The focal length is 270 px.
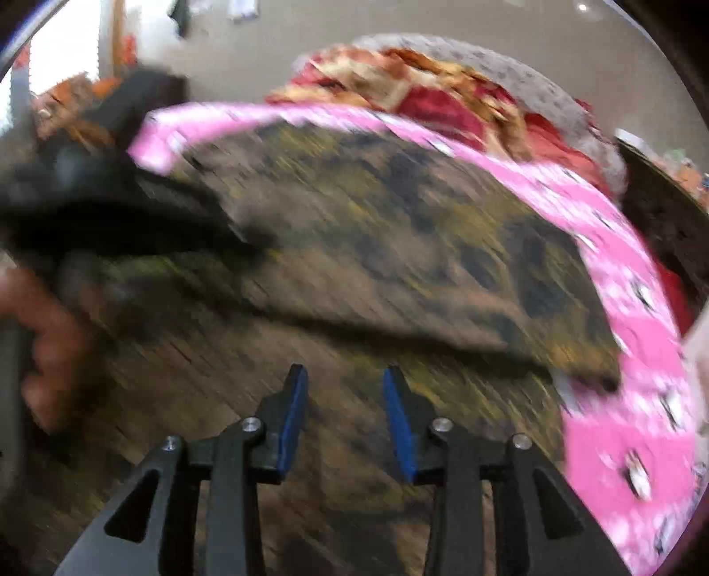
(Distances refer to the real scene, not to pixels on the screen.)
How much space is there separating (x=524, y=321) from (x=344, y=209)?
157 mm

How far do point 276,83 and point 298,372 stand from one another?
1.509 meters

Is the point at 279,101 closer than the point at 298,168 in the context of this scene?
No

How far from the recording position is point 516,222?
0.195m

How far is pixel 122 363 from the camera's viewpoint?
11.7 centimetres

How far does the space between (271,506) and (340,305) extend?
0.359ft

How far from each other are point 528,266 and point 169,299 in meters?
0.255

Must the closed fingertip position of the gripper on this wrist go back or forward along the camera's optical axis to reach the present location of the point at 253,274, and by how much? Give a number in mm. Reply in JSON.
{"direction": "forward", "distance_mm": 36}

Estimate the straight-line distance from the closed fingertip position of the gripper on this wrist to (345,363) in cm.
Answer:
1.2

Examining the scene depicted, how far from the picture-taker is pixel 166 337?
135 millimetres

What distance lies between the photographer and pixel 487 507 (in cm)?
8.5

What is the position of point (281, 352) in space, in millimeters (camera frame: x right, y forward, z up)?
(-32, 139, -26)

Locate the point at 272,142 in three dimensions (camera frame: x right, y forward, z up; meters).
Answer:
(-0.080, 0.265, 0.184)

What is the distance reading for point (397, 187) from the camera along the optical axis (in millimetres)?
225

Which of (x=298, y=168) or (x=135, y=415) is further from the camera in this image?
(x=298, y=168)

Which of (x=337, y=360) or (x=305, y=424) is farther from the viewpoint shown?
(x=337, y=360)

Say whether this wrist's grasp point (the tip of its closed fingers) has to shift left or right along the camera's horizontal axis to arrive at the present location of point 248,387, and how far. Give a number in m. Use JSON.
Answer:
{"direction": "left", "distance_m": 0.047}

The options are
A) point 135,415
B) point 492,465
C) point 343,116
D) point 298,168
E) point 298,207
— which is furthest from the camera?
point 343,116

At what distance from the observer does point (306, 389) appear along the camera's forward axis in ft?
0.366

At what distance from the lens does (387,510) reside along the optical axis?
9.0 centimetres

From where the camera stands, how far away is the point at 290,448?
0.075 meters

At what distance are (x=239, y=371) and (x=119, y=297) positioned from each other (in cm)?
11.9

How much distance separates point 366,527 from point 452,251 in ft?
0.585

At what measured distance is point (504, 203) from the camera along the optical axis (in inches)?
8.33

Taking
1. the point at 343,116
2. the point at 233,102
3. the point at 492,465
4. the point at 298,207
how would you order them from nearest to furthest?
the point at 492,465 → the point at 298,207 → the point at 343,116 → the point at 233,102

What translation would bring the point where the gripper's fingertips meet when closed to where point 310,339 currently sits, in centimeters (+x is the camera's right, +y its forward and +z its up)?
(-1.9, 1.7, 1.7)

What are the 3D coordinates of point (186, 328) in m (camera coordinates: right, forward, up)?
(-0.093, 0.142, -0.015)
